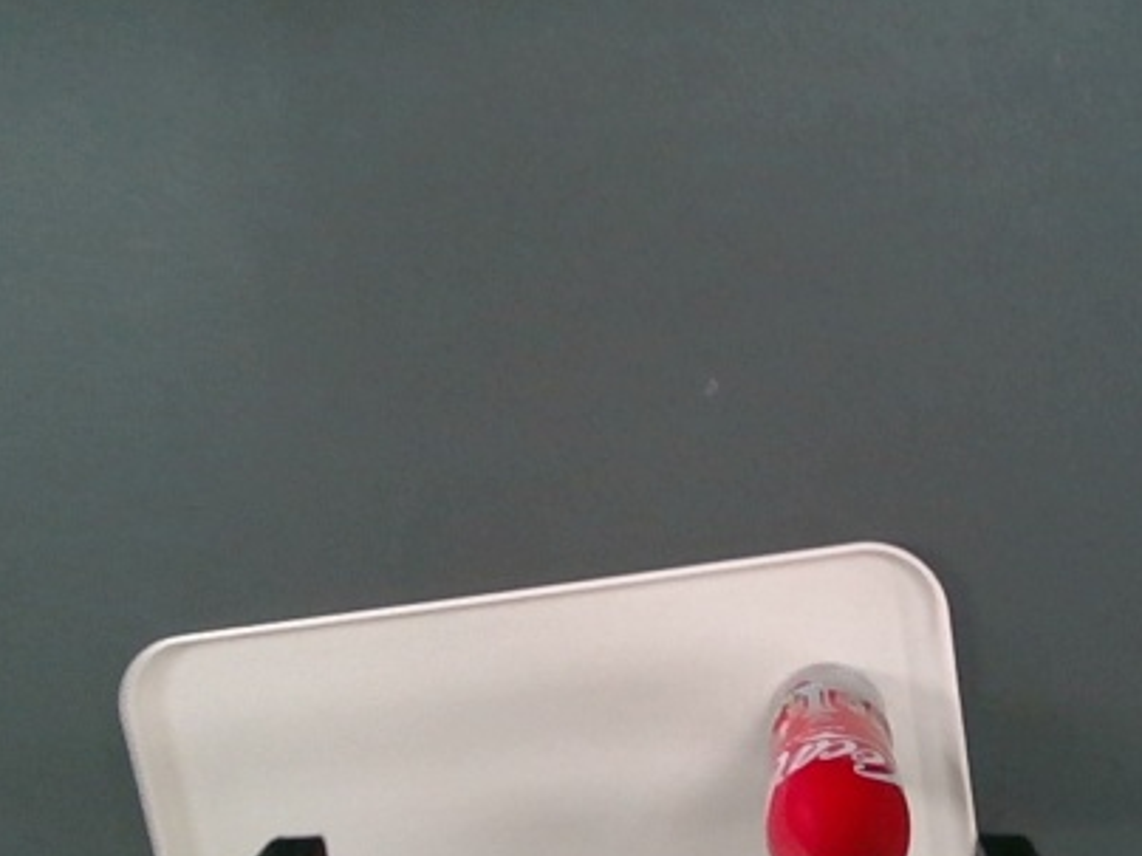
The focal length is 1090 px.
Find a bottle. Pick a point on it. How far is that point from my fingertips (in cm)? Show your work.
Where the fingertips would meet: at (640, 855), depth ≈ 15.5 cm
Bottle: at (838, 817), depth ≈ 36.4 cm
Ahead = object depth − fingertip depth = 36.4 − 15.5 = 20.9 cm
Right of the fingertips ≈ 5.3 cm
Down from the fingertips ≈ 5.9 cm
Distance = √(ahead² + right² + down²) = √(20.9² + 5.3² + 5.9²) = 22.4 cm
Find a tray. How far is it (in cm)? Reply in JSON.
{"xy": [530, 769], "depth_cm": 50.4}
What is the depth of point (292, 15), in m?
0.467
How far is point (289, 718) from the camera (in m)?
0.508
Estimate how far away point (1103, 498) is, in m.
0.475
